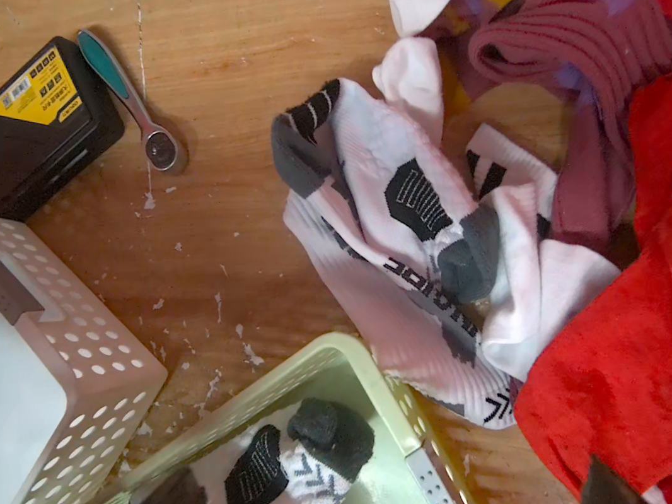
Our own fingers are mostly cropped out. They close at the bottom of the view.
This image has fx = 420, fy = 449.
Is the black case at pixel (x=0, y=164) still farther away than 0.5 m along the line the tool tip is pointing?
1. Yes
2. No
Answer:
2
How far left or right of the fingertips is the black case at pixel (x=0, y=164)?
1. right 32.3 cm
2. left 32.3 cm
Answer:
2
